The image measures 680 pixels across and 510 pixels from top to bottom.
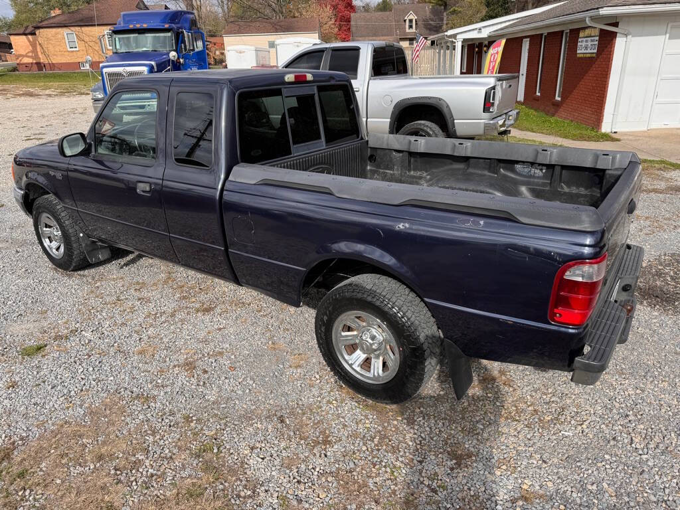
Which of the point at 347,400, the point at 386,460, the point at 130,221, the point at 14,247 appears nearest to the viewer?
the point at 386,460

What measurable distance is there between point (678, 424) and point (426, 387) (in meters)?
1.46

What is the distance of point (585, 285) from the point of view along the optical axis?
2316 mm

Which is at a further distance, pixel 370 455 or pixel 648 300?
pixel 648 300

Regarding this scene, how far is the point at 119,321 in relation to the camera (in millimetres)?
4242

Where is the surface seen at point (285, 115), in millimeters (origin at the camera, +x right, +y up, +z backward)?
(-415, 1066, -3830)

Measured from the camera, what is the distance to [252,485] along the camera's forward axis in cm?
263

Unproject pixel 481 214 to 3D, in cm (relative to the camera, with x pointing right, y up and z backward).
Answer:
(72, 21, -253)

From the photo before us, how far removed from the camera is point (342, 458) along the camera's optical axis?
9.14 ft

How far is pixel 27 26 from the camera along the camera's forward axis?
160 ft

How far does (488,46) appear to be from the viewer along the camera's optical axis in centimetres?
2328

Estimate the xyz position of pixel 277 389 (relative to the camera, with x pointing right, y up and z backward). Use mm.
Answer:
(-417, -903, -3357)

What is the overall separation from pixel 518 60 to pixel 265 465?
764 inches

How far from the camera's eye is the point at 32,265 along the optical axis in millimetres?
5379

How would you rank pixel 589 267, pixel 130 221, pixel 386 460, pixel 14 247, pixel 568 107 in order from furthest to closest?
pixel 568 107, pixel 14 247, pixel 130 221, pixel 386 460, pixel 589 267

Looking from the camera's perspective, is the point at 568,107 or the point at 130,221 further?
the point at 568,107

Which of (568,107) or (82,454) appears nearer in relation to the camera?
(82,454)

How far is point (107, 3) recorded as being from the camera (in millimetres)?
46500

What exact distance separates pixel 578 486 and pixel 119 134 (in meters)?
4.05

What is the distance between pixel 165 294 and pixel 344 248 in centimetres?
246

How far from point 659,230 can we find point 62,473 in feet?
21.0

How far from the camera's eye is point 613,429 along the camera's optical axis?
291 centimetres

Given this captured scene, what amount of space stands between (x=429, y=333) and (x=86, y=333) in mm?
2860
